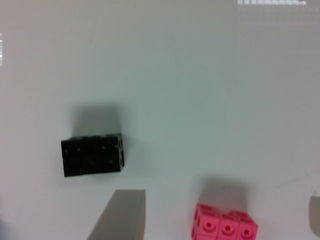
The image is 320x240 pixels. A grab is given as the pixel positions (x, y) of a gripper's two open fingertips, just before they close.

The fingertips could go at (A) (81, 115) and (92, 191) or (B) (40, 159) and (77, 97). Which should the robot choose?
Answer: A

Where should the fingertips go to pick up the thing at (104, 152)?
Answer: [[94, 125], [98, 179]]

